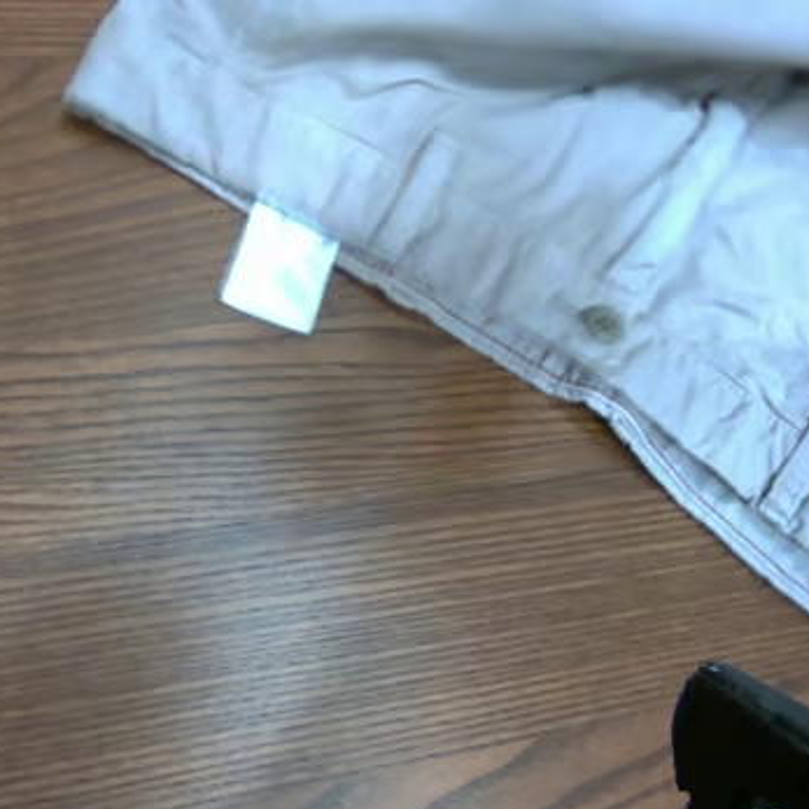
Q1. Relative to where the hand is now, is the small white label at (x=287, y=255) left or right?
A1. Left

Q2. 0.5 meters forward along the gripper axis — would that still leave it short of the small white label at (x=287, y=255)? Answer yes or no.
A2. No

